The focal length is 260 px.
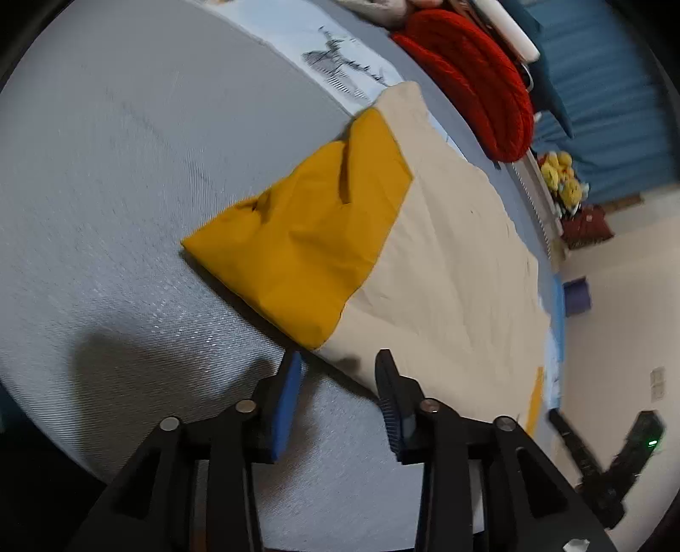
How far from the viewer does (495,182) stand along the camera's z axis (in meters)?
0.610

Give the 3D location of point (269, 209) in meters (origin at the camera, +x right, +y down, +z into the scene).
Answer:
(-0.039, -0.044, 0.137)

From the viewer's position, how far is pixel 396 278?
0.612ft

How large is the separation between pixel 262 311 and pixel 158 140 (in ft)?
0.449

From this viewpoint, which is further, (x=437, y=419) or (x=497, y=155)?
(x=497, y=155)

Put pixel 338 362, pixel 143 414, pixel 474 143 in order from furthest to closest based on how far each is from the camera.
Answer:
pixel 474 143 > pixel 338 362 > pixel 143 414

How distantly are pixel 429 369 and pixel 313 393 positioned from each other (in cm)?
9.0

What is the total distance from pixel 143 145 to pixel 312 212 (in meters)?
0.127

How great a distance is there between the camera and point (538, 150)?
1.259 metres

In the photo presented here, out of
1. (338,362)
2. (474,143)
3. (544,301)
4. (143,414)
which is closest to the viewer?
(143,414)

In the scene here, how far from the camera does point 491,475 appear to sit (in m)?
0.049

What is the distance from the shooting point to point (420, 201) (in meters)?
0.222

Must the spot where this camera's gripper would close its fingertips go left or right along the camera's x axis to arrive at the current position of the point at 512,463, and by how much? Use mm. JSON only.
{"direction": "right", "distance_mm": 46}

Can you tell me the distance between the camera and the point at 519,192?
0.926 m

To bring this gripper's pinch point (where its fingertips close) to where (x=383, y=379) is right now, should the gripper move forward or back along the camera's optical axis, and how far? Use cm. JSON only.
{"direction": "back", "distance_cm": 3.2}

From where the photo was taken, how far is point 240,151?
0.161 meters

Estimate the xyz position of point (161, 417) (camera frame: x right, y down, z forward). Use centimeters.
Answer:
(-9.2, 6.6, 10.1)

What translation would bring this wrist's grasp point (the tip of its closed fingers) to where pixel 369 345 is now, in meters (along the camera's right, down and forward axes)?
(0.019, 0.001, 0.031)

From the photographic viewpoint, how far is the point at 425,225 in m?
0.220

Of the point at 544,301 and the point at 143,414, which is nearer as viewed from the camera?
the point at 143,414

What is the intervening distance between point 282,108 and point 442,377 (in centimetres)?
27.1

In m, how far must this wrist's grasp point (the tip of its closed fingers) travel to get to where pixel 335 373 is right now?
0.047

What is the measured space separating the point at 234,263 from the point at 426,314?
0.145 m

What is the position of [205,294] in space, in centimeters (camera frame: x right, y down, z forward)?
(-7.4, 0.3, 13.2)

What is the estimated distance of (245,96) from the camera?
0.557 ft

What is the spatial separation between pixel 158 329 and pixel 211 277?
4.3cm

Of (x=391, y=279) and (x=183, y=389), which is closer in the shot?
(x=183, y=389)
